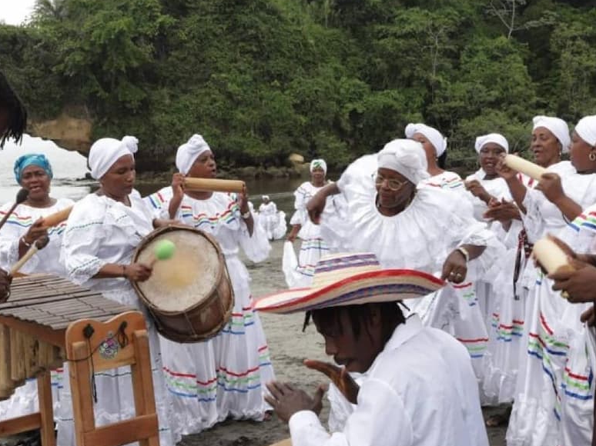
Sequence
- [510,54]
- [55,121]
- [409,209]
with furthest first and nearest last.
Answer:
[510,54]
[55,121]
[409,209]

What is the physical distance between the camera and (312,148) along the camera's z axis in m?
37.0

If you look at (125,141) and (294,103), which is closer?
(125,141)

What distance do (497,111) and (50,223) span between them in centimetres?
3597

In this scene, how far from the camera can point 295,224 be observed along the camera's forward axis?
1293 cm

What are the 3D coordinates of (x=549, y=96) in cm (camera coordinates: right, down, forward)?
(1588, -800, 4131)

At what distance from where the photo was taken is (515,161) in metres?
3.64

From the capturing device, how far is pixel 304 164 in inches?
1432

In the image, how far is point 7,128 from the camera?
3090mm

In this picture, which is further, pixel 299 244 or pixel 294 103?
pixel 294 103

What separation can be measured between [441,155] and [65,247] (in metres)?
3.91

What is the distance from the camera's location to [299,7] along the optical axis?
41.8 metres

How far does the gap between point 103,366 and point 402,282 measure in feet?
6.05

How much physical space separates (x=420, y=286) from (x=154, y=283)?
2.61m

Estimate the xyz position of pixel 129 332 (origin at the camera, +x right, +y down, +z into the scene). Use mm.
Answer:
(-877, 571, 3486)

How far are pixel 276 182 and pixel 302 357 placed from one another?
90.4 ft

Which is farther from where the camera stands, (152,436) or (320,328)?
(152,436)

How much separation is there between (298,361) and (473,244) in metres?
3.31

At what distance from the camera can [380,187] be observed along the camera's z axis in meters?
4.25

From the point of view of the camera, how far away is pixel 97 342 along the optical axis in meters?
3.34

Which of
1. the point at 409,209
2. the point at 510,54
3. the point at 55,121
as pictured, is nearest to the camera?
the point at 409,209

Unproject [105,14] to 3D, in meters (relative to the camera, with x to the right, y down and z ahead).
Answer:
(-9.56, -10.33, 32.59)

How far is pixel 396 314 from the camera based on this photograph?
2337 mm
